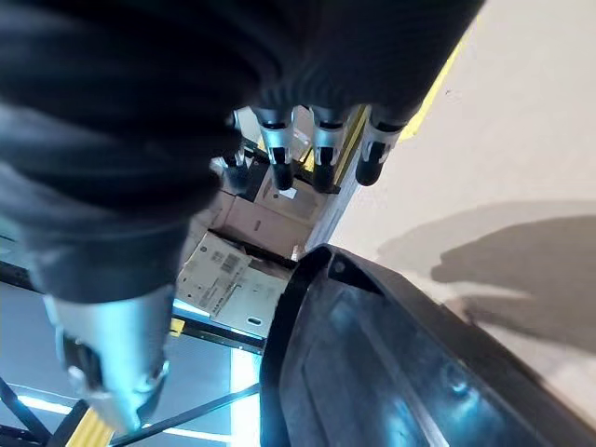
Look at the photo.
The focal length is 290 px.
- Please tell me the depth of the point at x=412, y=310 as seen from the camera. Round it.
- ~13 centimeters
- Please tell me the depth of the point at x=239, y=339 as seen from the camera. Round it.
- ~88 centimeters
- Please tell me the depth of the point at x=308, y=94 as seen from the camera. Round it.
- ~11 centimeters
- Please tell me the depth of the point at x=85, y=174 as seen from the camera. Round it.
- ~7 centimeters
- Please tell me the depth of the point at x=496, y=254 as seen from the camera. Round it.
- ~15 centimeters
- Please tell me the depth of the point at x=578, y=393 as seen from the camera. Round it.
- ~10 centimeters
